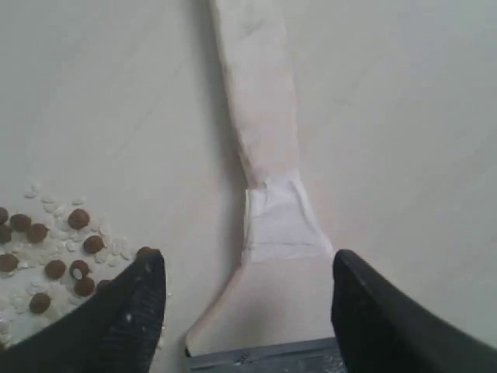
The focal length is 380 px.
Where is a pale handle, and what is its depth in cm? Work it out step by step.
Position in the image: (251, 33)
Opposite edges: (227, 94), (292, 83)
Size in the image = √((292 - 227)² + (94 - 83)²) = 66 px
Actual size ≈ 2.7 cm
Distance = focal length · actual size / size in the image = 380 · 2.7 / 66 = 15.5 cm
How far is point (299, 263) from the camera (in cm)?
15.9
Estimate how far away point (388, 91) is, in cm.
15.8
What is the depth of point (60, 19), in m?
0.157
